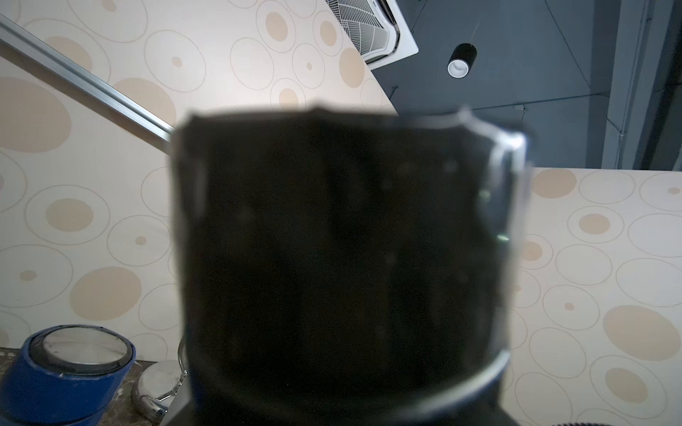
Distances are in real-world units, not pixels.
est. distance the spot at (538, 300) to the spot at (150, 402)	904 millimetres.
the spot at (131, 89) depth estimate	450 millimetres.
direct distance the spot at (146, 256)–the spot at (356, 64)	751 millimetres.
